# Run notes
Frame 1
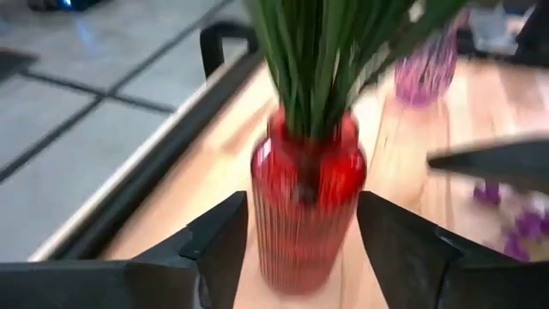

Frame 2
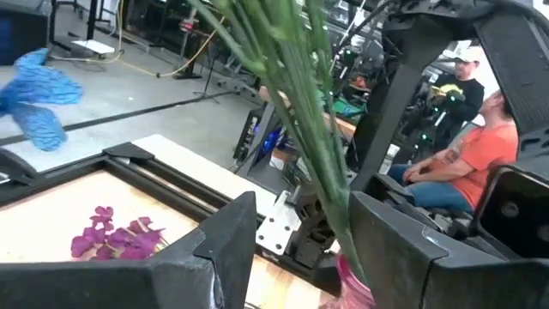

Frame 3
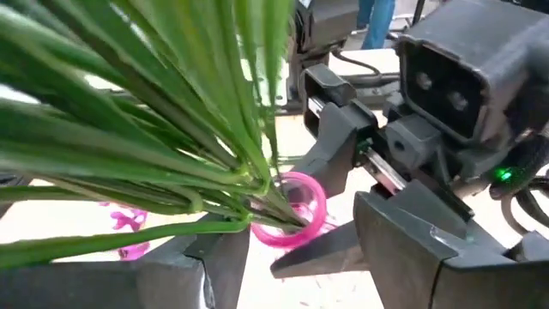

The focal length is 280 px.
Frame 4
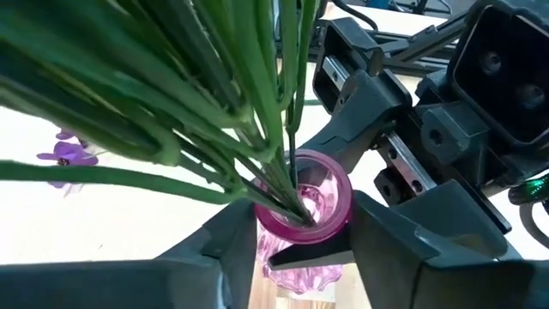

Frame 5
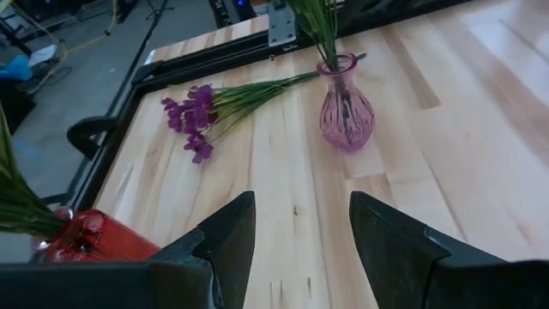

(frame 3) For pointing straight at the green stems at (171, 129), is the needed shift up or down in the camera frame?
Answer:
up
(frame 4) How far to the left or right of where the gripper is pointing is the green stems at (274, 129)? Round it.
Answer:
left by 1 cm
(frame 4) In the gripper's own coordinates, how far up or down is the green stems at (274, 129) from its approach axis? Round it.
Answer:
up by 4 cm
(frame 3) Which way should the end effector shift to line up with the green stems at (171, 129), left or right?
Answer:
left
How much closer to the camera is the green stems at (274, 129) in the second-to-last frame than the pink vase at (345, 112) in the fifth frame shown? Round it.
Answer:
21 cm
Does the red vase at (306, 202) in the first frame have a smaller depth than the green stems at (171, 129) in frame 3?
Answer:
no
